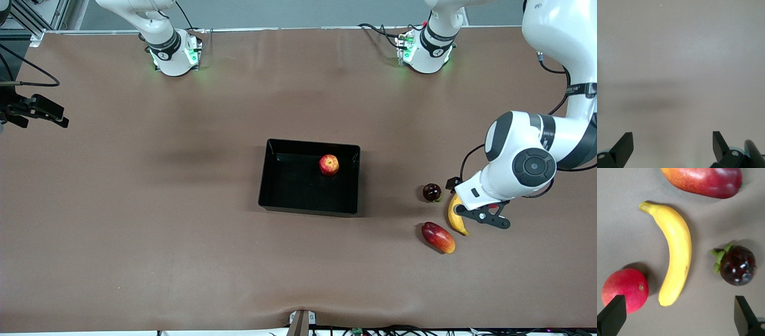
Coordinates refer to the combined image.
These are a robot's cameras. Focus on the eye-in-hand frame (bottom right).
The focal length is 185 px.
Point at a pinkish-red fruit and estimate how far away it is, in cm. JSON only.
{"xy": [625, 289], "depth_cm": 29.3}
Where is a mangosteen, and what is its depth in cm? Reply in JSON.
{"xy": [737, 265], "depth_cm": 26.9}
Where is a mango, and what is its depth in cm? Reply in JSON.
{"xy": [699, 169], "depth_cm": 22.9}
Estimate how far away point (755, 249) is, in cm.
30.9
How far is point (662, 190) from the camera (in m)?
0.300
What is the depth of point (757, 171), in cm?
27.3
